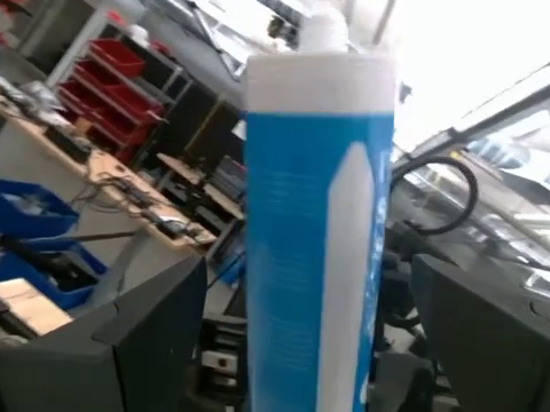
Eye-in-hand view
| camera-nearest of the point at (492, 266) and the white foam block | Not visible. |
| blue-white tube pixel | (322, 218) |
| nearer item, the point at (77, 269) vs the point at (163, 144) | point at (77, 269) |
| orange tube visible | No. |
